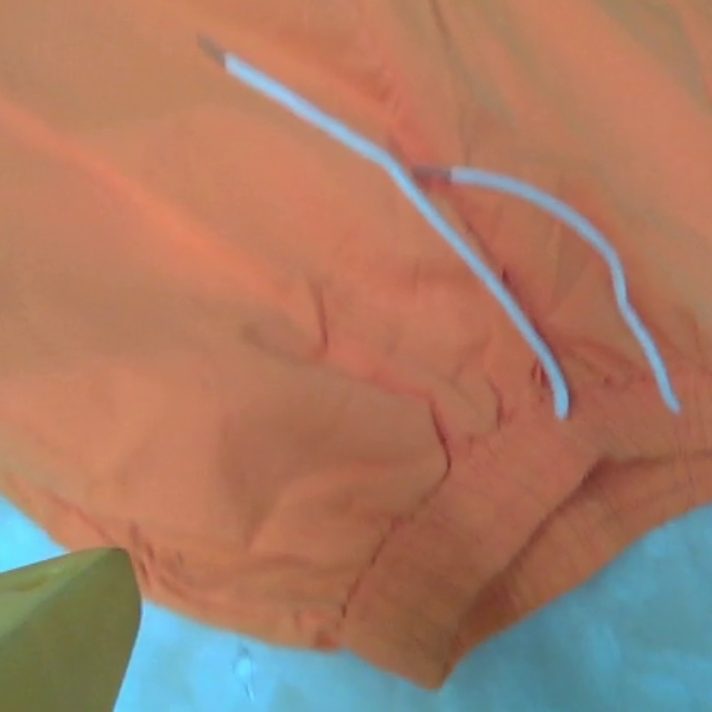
7 cm forward along the gripper axis — would that still leave it short of the ribbed waistband at (616, 459)? Yes or no?
Yes.
how much do we shift the wrist sideways to center the fingers on the ribbed waistband at (616, 459)
A rough figure will do.
8 cm right.
Relative to where the hand is now, is the white drawstring at (473, 260) left or right?
Right.
